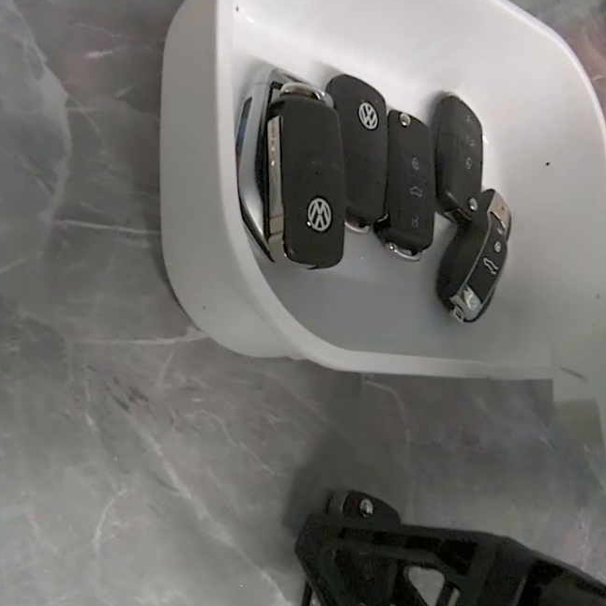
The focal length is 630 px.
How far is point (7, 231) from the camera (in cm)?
20.4
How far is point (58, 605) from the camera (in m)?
0.191
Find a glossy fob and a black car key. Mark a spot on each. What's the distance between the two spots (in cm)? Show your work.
Glossy fob: at (301, 146), depth: about 24.9 cm
Black car key: at (407, 225), depth: about 29.0 cm
Gap across the image: about 5.8 cm
Depth gap = 29.0 - 24.9 = 4.1 cm
Straight-line distance = sqrt(gap across the image^2 + depth gap^2) = sqrt(5.8^2 + 4.1^2) = 7.1 cm
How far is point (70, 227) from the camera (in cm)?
21.7
